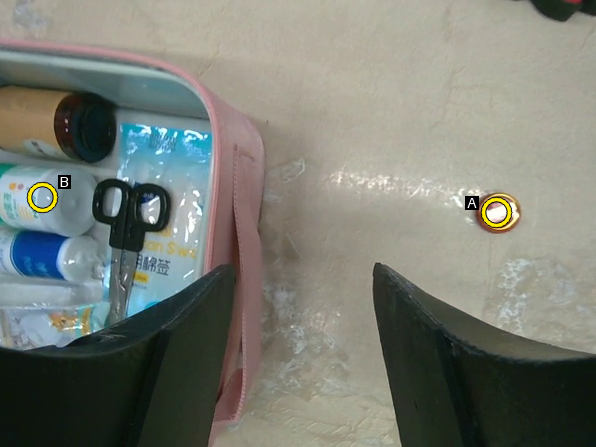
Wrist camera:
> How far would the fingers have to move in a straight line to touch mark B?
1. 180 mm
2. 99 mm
1.
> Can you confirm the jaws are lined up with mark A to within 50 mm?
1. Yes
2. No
2.
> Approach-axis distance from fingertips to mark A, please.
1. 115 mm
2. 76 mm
2.
